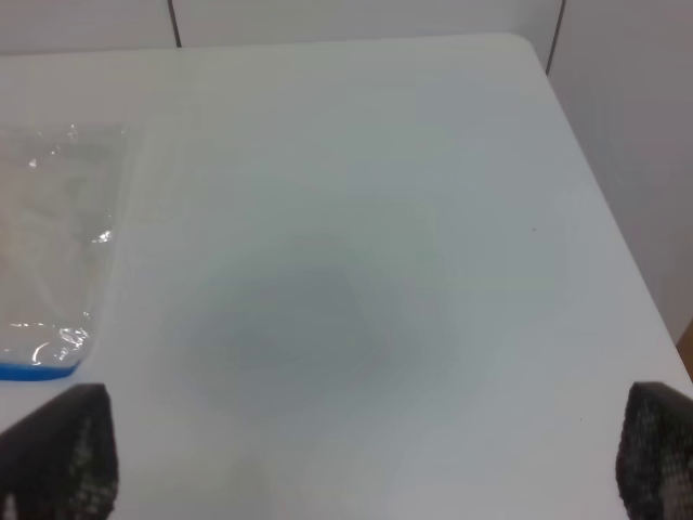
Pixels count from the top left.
From the viewpoint of this photo, the spot at [127, 473] is 38.3 centimeters away.
The estimated depth of the spot at [640, 176] from the camera is 95.8 centimeters.
The camera's distance to the spot at [509, 364] comes out to 43.5 centimeters.
The spot at [116, 164] has a depth from the camera of 57.6 centimeters.
The spot at [131, 169] sits 57.1 centimeters from the camera.
The distance between the lens and the spot at [226, 418] is 40.7 centimeters.
